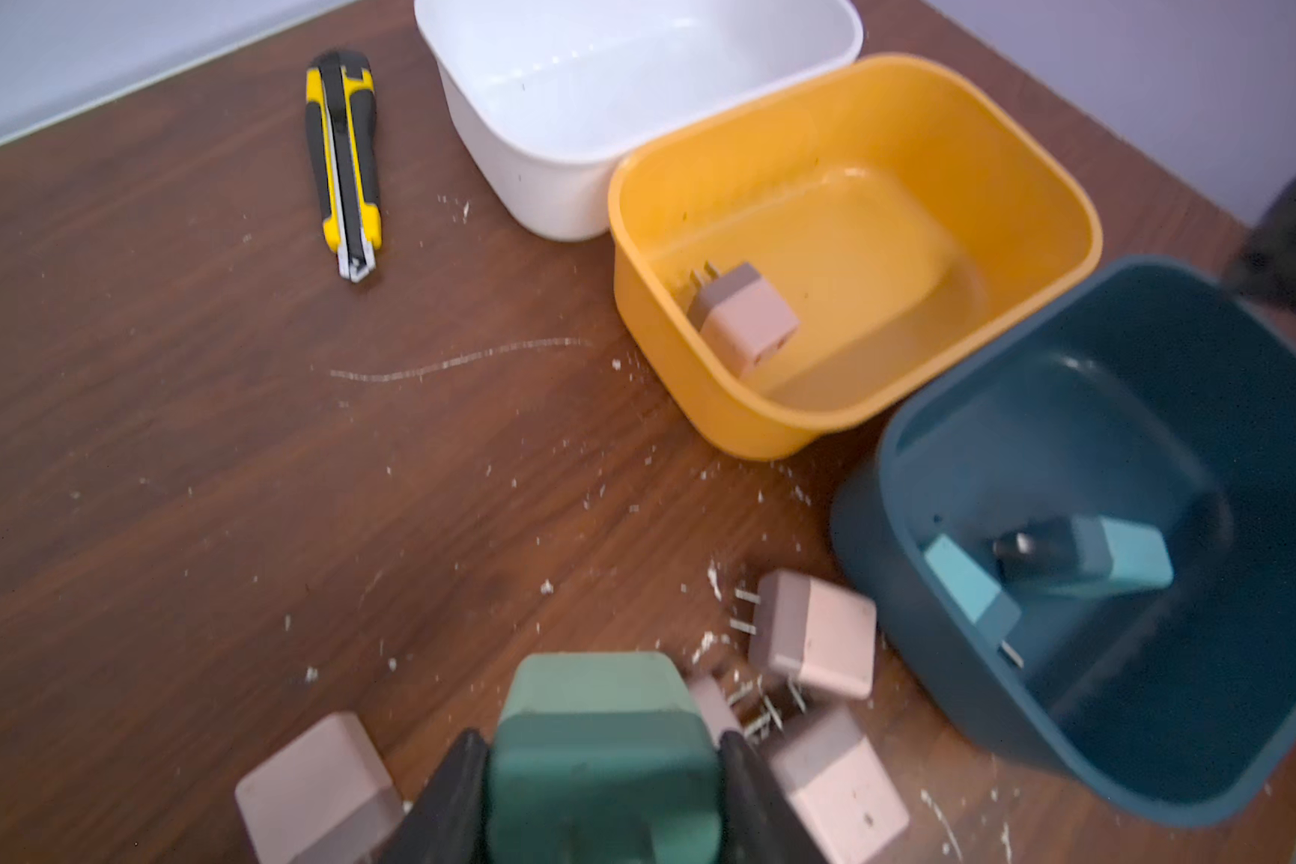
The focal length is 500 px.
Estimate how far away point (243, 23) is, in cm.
35.1
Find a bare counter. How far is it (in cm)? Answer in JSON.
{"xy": [147, 471], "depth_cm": 23.5}
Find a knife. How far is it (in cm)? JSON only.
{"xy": [342, 159], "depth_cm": 29.2}
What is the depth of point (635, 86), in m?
0.354
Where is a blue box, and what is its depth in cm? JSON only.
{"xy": [877, 508], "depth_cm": 20.1}
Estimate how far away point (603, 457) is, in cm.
25.9
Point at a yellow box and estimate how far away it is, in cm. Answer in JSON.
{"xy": [661, 221], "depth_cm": 29.1}
